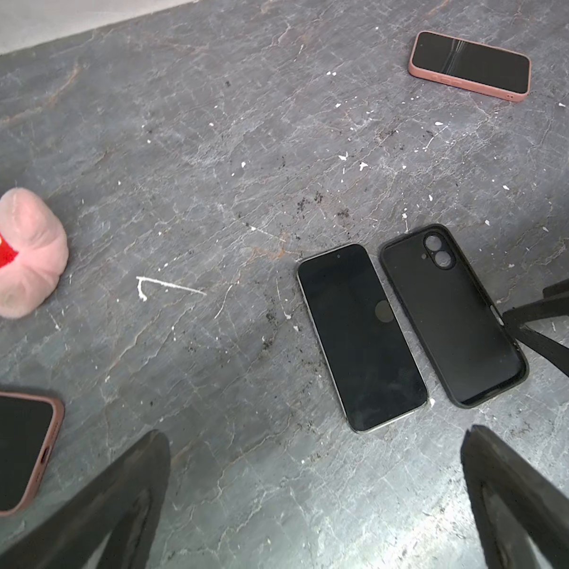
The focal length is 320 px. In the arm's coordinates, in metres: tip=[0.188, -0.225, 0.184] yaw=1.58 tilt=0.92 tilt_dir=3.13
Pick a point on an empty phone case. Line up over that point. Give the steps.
Empty phone case: at (451, 314)
Where the gripper would land: (310, 442)
Error right in the picture: about 0.129 m
Error up in the picture: about 0.098 m
Picture right, in the arm's axes = (cos(yaw), sin(yaw)) = (cos(1.58), sin(1.58)) = (-0.009, 1.000)
Picture up, in the arm's axes = (-sin(yaw), cos(yaw)) = (-1.000, -0.009)
Move = error right * picture right + error up * picture up = 0.129 * (-0.009, 1.000) + 0.098 * (-1.000, -0.009) = (-0.099, 0.128) m
Target = tip + move = (0.188, -0.225) + (-0.099, 0.128) = (0.089, -0.097) m
Distance to move = sqrt((-0.099)^2 + 0.128^2) = 0.162 m
Lined up already (within 0.02 m)? 0.162 >= 0.02, so no
